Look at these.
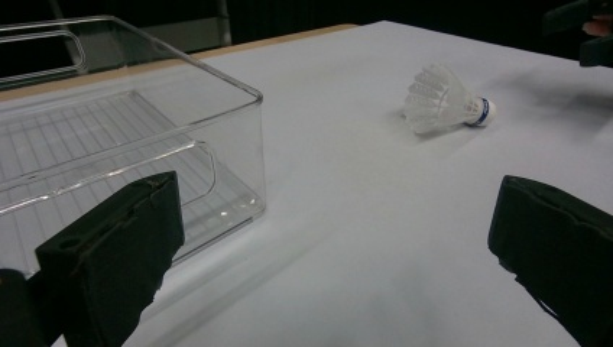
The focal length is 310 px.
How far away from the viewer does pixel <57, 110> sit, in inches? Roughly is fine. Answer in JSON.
{"estimate_in": 12}
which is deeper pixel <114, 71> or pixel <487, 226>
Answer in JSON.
{"estimate": "pixel <114, 71>"}
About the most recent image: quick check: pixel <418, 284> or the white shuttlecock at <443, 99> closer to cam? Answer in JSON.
{"estimate": "pixel <418, 284>"}
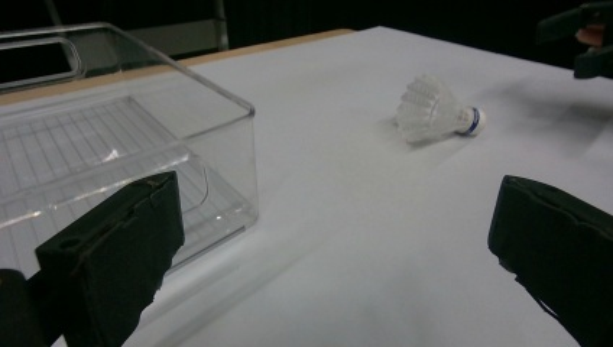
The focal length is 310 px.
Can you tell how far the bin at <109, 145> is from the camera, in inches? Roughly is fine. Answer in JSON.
{"estimate_in": 11}
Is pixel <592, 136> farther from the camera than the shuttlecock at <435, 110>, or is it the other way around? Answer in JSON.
{"estimate": "pixel <592, 136>"}
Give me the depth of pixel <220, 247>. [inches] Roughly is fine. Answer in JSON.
{"estimate_in": 7}
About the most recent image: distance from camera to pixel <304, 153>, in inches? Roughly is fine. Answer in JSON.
{"estimate_in": 11}
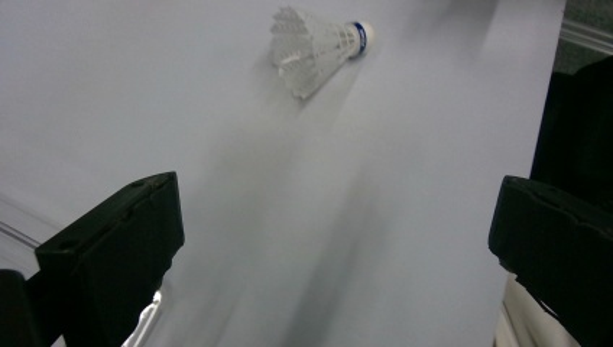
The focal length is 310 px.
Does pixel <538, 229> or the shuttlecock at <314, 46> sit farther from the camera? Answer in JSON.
{"estimate": "shuttlecock at <314, 46>"}
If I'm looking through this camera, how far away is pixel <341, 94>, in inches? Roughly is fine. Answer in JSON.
{"estimate_in": 10}
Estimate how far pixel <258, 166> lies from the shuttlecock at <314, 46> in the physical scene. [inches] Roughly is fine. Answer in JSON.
{"estimate_in": 4}
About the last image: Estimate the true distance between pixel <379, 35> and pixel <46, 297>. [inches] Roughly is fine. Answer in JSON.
{"estimate_in": 11}
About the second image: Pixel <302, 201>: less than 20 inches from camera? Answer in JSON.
{"estimate": true}
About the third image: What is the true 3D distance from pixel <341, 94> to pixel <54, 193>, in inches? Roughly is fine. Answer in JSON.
{"estimate_in": 9}
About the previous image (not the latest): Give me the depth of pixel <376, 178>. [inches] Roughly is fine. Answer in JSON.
{"estimate_in": 10}
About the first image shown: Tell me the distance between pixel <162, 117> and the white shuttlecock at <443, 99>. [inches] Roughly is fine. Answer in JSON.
{"estimate_in": 10}
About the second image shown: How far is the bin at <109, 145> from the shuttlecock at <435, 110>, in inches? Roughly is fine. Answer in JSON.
{"estimate_in": 11}
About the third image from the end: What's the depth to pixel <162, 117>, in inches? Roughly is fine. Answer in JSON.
{"estimate_in": 12}
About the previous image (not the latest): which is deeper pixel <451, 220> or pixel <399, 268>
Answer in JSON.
{"estimate": "pixel <451, 220>"}
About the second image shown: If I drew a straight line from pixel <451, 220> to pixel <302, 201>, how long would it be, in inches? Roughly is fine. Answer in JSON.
{"estimate_in": 4}
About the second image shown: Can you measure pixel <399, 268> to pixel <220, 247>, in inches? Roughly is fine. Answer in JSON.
{"estimate_in": 4}
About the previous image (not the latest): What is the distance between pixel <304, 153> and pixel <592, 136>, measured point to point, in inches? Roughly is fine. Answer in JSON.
{"estimate_in": 12}
